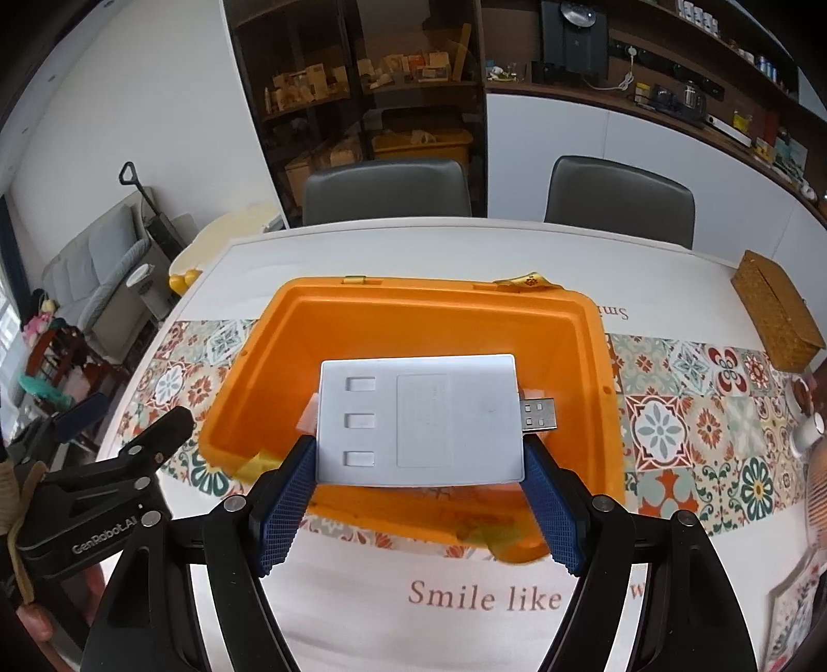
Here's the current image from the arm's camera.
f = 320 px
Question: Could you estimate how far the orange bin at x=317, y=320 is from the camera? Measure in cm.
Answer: I'd say 31.7cm.

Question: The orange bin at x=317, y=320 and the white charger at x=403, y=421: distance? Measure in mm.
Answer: My estimate is 236mm.

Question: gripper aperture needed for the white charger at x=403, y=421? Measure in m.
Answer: 0.047m wide.

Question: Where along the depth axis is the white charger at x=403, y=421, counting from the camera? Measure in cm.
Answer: Maybe 11.2cm.

